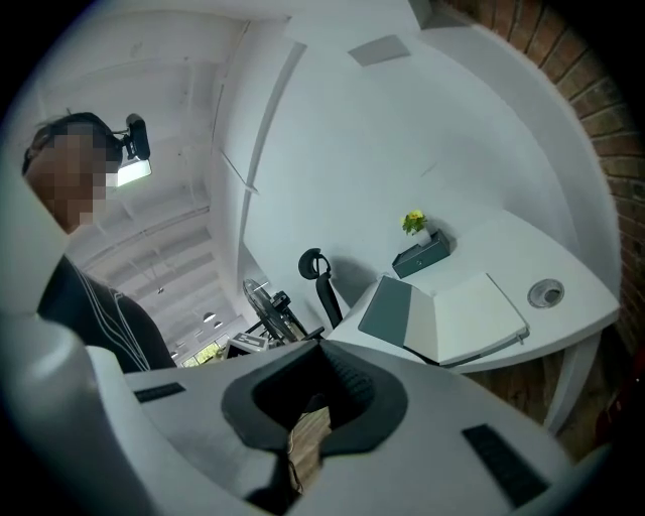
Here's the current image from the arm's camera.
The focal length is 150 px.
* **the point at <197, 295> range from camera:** 3.8 metres
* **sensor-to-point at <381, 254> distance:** 0.8 metres
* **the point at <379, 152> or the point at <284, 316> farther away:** the point at <284, 316>
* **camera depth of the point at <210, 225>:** 2.8 metres
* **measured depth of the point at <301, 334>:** 1.4 metres
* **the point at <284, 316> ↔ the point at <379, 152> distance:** 1.5 metres
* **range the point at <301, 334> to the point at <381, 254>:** 1.1 metres
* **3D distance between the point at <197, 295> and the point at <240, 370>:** 5.4 metres
